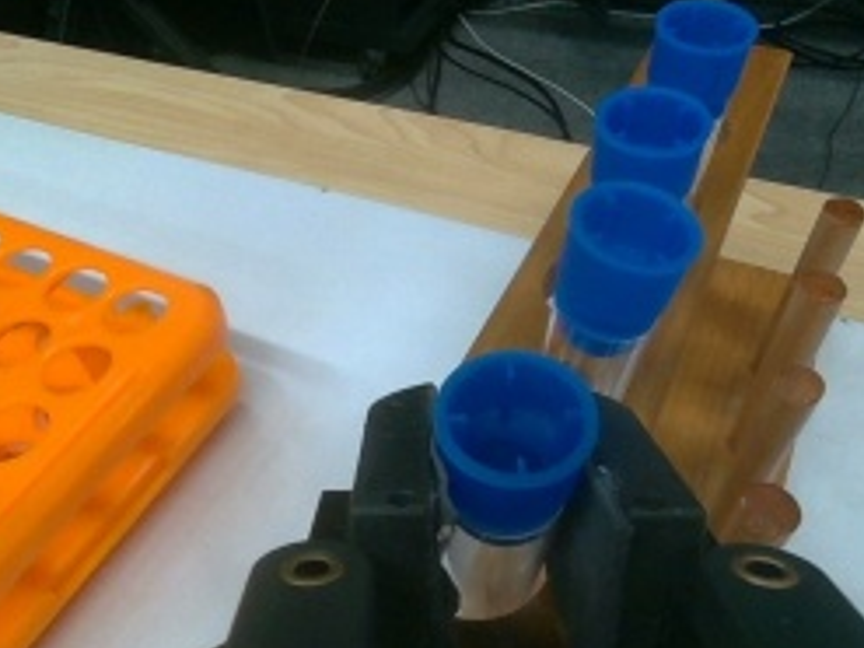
With scissors working down from the picture's top, which of the blue cap seen at (515,404) or the blue-capped test tube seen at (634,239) do they reach first?
=> the blue-capped test tube
Cropping away the half of the image with the blue-capped test tube, which half would be kept, right or left?
=> left
